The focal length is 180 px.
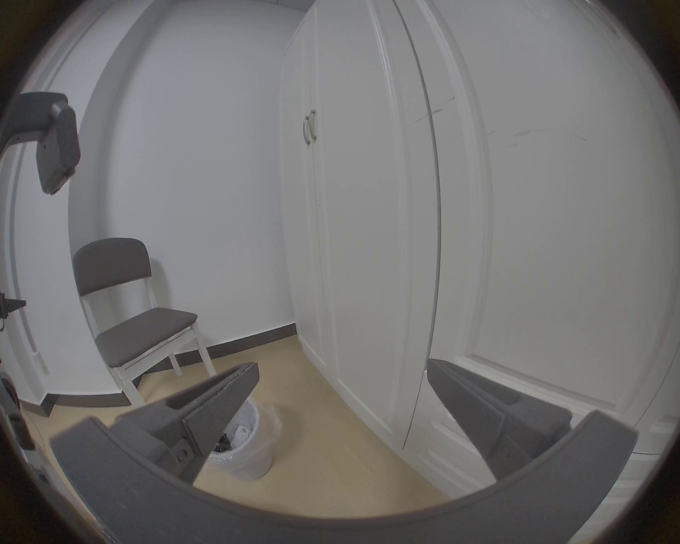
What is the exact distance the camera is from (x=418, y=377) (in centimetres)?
32.4

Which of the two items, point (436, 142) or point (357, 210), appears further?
point (357, 210)

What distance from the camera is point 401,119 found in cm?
24.8

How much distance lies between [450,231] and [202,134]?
125.1 centimetres

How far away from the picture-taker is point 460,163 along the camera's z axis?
195 millimetres

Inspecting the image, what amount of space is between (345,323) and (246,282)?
757 millimetres

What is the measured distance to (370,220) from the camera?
0.371m

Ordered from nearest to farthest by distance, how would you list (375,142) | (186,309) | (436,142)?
1. (436,142)
2. (375,142)
3. (186,309)

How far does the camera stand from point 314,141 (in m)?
0.496

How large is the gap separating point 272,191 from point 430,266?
103.7 centimetres

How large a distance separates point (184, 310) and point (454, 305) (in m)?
1.220

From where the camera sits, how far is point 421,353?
1.020 feet

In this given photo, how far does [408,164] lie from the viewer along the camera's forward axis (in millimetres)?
265

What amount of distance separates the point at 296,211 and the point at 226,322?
0.801 metres

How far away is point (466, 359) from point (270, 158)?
125.8 cm

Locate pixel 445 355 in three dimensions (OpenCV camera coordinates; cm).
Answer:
(17.7, 13.8, 26.8)

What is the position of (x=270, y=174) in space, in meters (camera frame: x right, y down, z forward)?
(-0.416, -0.593, 0.980)

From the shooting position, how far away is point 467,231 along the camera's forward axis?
0.695 feet

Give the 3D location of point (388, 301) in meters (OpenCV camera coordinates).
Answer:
(0.099, 0.060, 0.369)

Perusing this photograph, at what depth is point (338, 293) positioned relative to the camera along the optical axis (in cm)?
53.6

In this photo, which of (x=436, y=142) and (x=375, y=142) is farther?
(x=375, y=142)

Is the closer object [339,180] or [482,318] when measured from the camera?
[482,318]

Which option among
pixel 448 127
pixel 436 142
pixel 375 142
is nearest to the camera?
pixel 448 127
